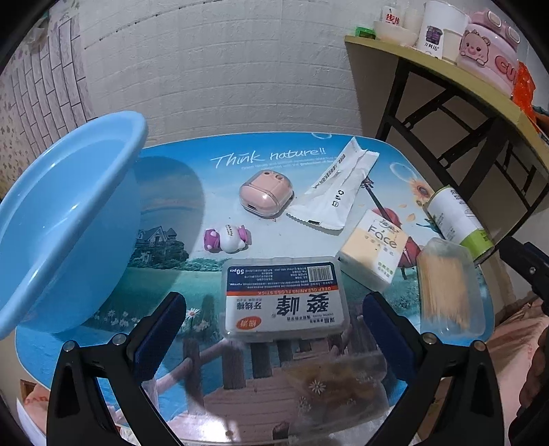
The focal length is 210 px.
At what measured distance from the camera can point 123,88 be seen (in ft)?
1.50

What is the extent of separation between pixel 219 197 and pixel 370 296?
0.17 meters

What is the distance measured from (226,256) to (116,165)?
0.11 m

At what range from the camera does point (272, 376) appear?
0.369 feet

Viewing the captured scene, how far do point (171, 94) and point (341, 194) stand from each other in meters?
0.68

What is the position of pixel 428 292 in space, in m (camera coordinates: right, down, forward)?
(0.134, 0.052, 0.142)

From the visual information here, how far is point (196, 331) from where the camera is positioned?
128 mm

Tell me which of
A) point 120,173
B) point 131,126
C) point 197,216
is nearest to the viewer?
point 120,173

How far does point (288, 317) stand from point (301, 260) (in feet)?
0.13

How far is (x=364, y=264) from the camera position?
0.14 meters

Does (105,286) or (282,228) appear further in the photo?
(282,228)

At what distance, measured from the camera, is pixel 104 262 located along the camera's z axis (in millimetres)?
107

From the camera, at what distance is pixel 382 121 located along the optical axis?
22.63 inches

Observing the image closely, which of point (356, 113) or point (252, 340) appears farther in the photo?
point (356, 113)

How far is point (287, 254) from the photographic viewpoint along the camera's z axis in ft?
0.56

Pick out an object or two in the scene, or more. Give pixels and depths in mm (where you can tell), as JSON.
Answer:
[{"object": "blue basin", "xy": [65, 223]}, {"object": "white sachet", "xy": [338, 191], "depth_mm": 196}, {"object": "clear toothpick box", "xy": [450, 288]}, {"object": "small picture-printed table", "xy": [171, 281], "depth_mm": 150}, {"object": "green-and-white bag roll", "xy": [458, 219]}, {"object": "floss-pick box", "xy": [284, 298], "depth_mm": 122}]

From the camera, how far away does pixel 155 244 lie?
0.559 ft

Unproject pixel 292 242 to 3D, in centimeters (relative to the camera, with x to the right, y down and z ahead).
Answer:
(1.6, 0.9, 17.8)
